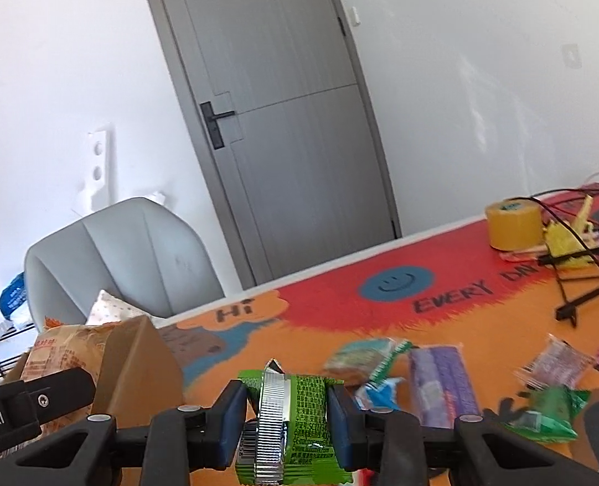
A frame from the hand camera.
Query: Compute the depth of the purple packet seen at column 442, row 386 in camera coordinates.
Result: Approx. 26.6 centimetres.
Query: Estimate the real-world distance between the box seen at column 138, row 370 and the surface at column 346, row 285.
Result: Approx. 31.0 centimetres.
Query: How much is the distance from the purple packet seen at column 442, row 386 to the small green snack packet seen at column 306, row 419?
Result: Approx. 18.9 centimetres.
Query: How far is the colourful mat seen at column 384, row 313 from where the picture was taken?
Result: Approx. 43.9 centimetres.
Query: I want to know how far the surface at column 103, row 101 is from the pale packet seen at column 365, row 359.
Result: Approx. 185.9 centimetres.
